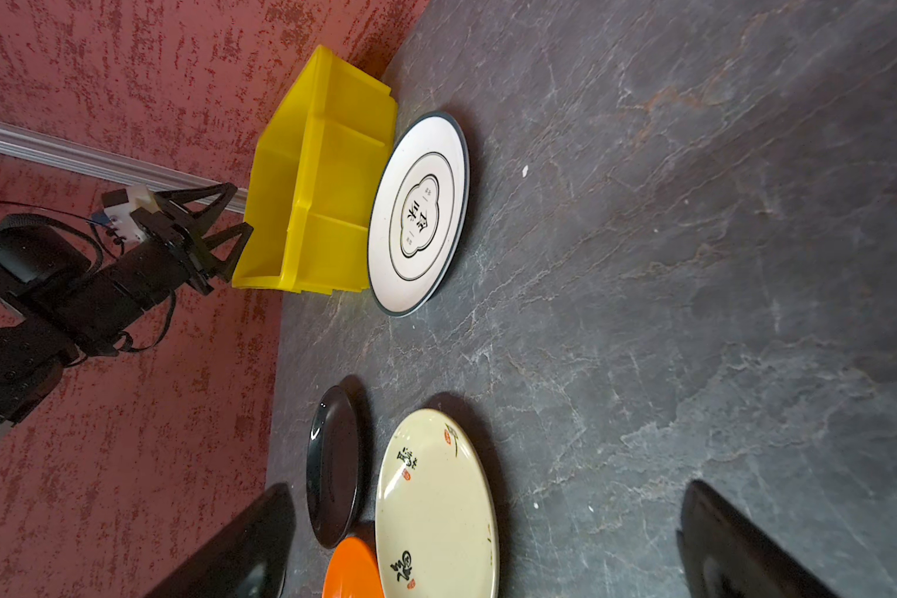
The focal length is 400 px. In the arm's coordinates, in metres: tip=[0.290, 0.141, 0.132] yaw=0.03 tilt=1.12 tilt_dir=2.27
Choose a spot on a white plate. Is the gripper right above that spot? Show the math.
White plate: pixel (423, 187)
Going straight down, the gripper lands at: (704, 469)
Offset right in the image ≈ -0.214 m
Offset up in the image ≈ 0.222 m
Image right, in the arm's axes = (cos(yaw), sin(yaw)) = (cos(0.03), sin(0.03)) = (1.000, 0.030)
Image up, in the arm's axes = (-sin(yaw), cos(yaw)) = (-0.030, 1.000)
Move = offset right × image right + offset up × image up = -0.214 × (1.000, 0.030) + 0.222 × (-0.030, 1.000) = (-0.221, 0.216) m
Goal = tip + move = (0.290, 0.141) + (-0.221, 0.216) = (0.069, 0.357) m
Distance to move = √((-0.221)² + 0.216²) = 0.309 m
Lined up (within 0.02 m)? 0.309 ≥ 0.02, so no
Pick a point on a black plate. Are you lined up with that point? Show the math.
Black plate: pixel (333, 475)
Going straight down, the gripper lands at: (704, 469)
Offset right in the image ≈ -0.397 m
Offset up in the image ≈ -0.033 m
Image right, in the arm's axes = (cos(yaw), sin(yaw)) = (cos(0.03), sin(0.03)) = (1.000, 0.030)
Image up, in the arm's axes = (-sin(yaw), cos(yaw)) = (-0.030, 1.000)
Move = offset right × image right + offset up × image up = -0.397 × (1.000, 0.030) + (-0.033) × (-0.030, 1.000) = (-0.396, -0.045) m
Goal = tip + move = (0.290, 0.141) + (-0.396, -0.045) = (-0.106, 0.096) m
Distance to move = √((-0.396)² + (-0.045)²) = 0.399 m
Lined up (within 0.02 m)? 0.399 ≥ 0.02, so no
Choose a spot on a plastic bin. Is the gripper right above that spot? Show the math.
Plastic bin: pixel (325, 143)
Going straight down, the gripper lands at: (704, 469)
Offset right in the image ≈ -0.289 m
Offset up in the image ≈ 0.279 m
Image right, in the arm's axes = (cos(yaw), sin(yaw)) = (cos(0.03), sin(0.03)) = (1.000, 0.030)
Image up, in the arm's axes = (-sin(yaw), cos(yaw)) = (-0.030, 1.000)
Move = offset right × image right + offset up × image up = -0.289 × (1.000, 0.030) + 0.279 × (-0.030, 1.000) = (-0.297, 0.270) m
Goal = tip + move = (0.290, 0.141) + (-0.297, 0.270) = (-0.007, 0.411) m
Distance to move = √((-0.297)² + 0.270²) = 0.401 m
Lined up (within 0.02 m)? 0.401 ≥ 0.02, so no
